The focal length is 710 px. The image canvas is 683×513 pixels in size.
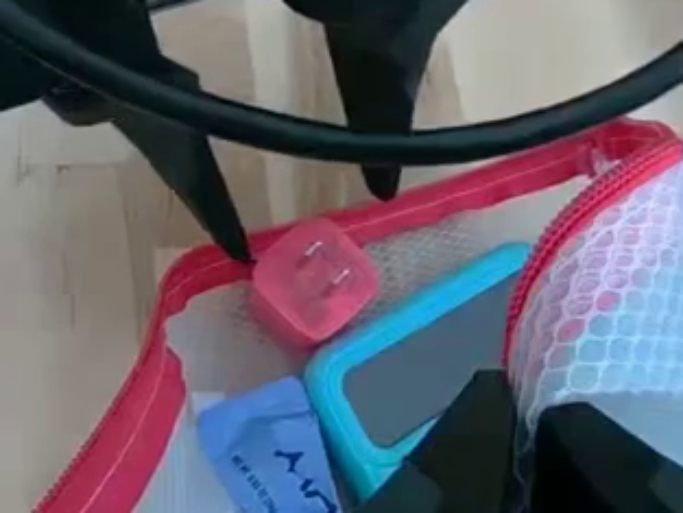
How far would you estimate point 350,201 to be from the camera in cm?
28.7

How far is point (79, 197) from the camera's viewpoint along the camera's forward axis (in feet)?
0.884

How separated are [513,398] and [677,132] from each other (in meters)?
0.288

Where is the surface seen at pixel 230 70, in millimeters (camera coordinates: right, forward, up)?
(-43, 296, 75)

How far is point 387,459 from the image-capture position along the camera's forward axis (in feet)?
0.772

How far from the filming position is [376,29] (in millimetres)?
211

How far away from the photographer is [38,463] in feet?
0.785

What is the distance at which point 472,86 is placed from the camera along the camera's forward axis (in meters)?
0.315

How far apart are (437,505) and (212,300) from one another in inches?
8.27

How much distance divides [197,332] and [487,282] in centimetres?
10.8

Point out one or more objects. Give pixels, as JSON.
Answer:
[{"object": "pink zipper", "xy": [588, 204]}]

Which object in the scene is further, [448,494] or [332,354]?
[332,354]

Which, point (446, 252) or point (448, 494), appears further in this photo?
point (446, 252)

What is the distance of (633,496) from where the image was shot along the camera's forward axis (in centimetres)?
6.3

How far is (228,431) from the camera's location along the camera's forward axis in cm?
22.0

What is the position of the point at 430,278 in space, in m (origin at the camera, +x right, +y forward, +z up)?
(0.037, 0.282, -0.009)

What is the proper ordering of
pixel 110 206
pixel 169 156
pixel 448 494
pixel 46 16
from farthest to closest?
pixel 110 206, pixel 169 156, pixel 46 16, pixel 448 494
